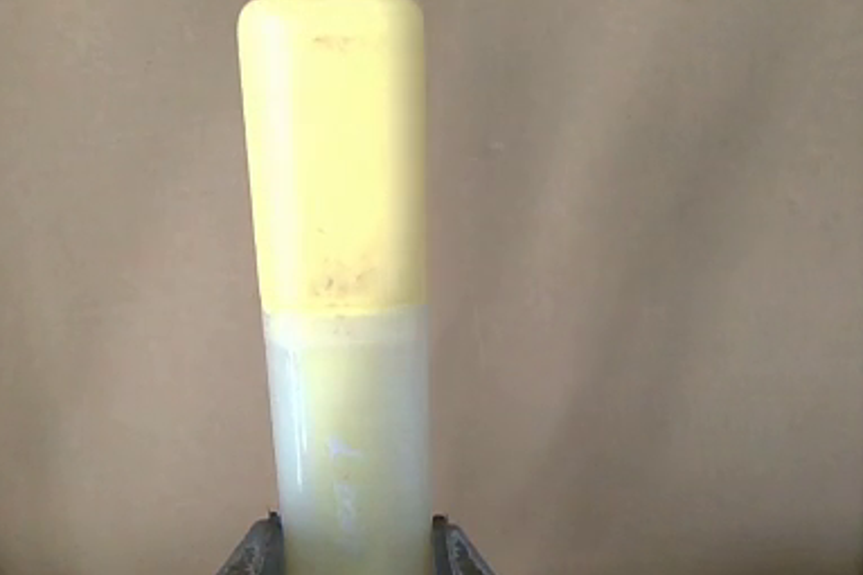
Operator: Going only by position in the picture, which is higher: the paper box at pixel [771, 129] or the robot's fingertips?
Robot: the paper box at pixel [771, 129]
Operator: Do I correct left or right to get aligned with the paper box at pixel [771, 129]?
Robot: right
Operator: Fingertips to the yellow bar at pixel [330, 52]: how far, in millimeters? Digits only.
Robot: 78
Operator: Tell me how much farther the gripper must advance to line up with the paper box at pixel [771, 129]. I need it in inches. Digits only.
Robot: 3.6
